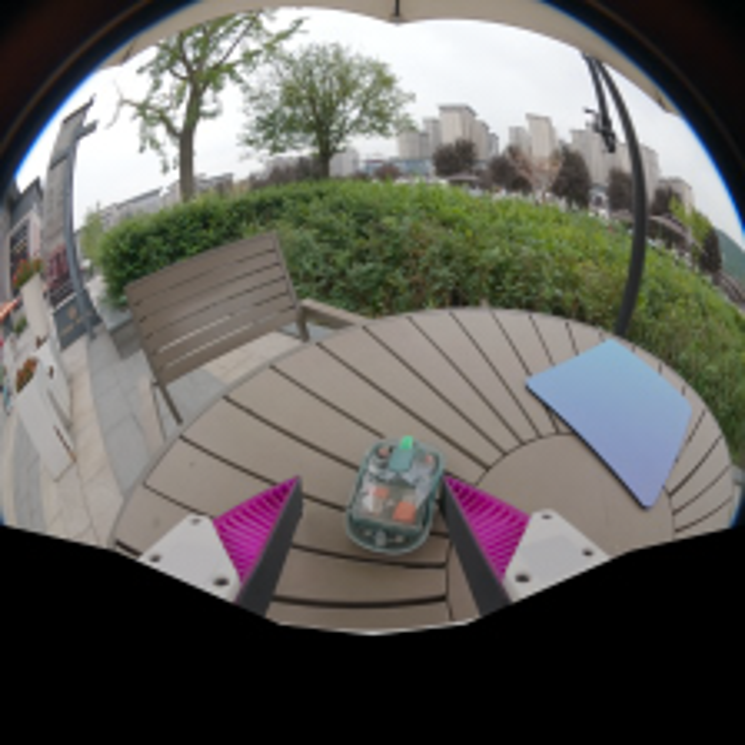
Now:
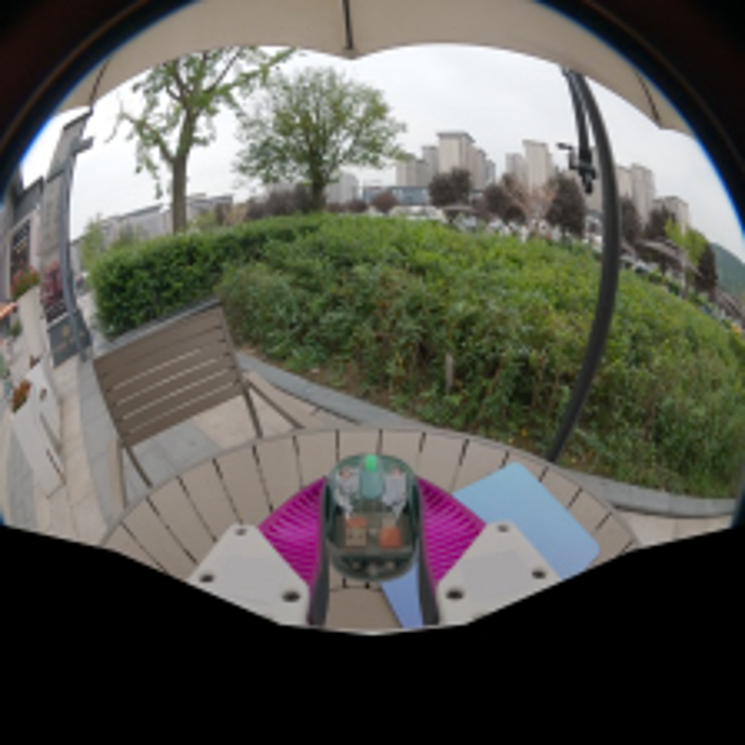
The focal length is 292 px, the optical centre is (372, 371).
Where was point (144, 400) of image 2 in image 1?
[184, 329]
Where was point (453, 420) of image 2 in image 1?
hidden
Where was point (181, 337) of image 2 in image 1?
[229, 261]
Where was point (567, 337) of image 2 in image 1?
[594, 285]
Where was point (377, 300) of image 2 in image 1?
[409, 249]
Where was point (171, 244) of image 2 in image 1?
[184, 210]
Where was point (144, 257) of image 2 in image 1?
[157, 224]
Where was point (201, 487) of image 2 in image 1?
[306, 369]
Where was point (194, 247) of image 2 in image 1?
[208, 212]
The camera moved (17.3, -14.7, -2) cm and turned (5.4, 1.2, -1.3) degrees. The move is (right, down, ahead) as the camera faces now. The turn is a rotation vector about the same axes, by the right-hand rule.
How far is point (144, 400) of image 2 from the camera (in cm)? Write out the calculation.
In image 1: (184, 329)
Lens distortion: too large to triangulate
Depth: about 65.7 cm
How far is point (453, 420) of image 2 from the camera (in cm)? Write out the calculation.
In image 1: hidden, so can't triangulate
Depth: about 155.5 cm
